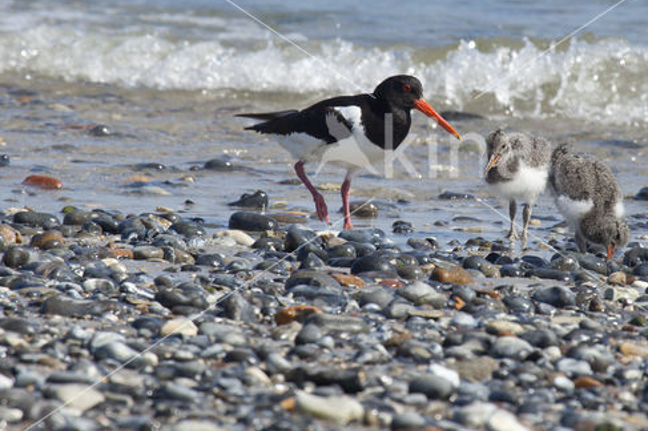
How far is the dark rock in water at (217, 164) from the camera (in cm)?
1684.4
